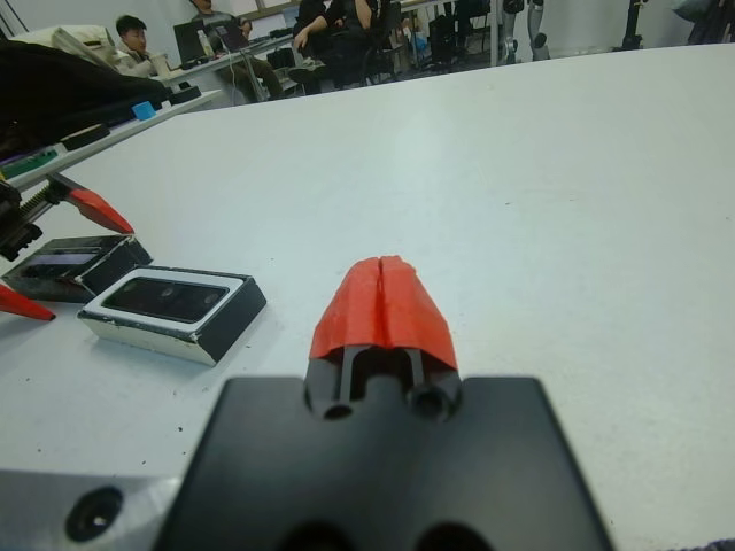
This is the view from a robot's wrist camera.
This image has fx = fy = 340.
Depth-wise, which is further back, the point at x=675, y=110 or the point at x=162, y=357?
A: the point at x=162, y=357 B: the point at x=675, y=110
B: the point at x=675, y=110
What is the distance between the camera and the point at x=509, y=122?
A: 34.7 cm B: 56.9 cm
A: 34.7 cm
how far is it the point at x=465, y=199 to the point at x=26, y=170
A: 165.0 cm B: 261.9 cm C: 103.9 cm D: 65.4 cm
C: 103.9 cm
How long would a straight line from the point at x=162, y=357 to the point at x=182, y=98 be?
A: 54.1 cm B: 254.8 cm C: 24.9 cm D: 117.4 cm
D: 117.4 cm
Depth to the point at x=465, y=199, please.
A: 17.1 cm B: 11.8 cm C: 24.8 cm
C: 24.8 cm
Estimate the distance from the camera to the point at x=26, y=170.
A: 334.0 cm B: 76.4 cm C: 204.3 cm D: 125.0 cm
B: 76.4 cm
